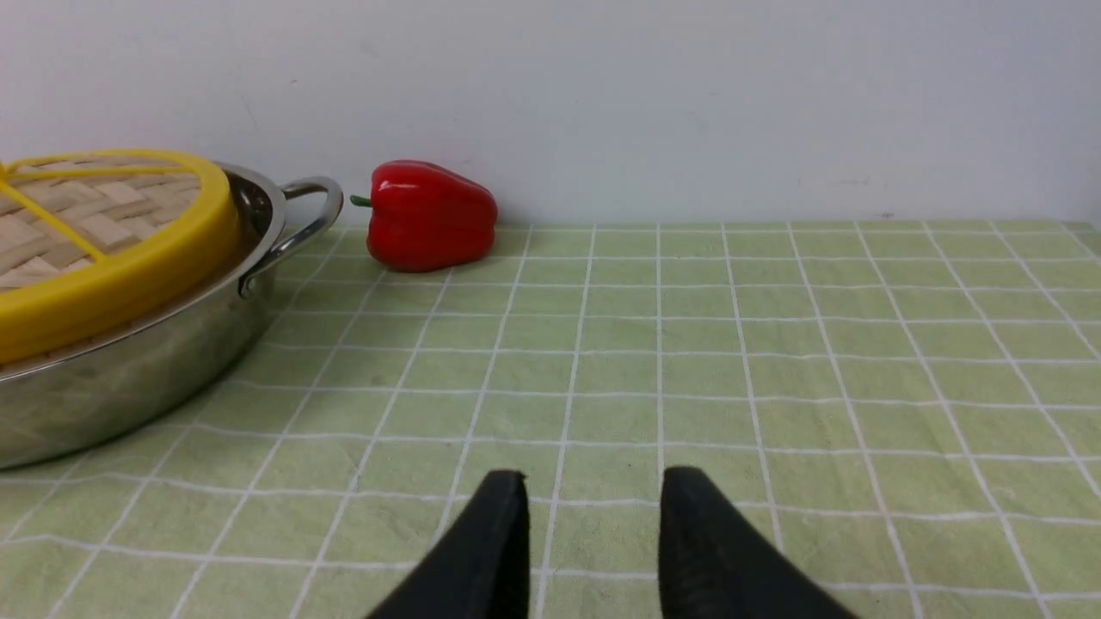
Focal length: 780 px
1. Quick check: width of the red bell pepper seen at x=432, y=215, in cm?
Looks like 8.4 cm.
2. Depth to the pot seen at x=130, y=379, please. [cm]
That's 33.7 cm.
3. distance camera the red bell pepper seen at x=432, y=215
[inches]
19.3 in from the camera.
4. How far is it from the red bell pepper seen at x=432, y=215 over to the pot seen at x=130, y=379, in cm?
Looks like 20.7 cm.
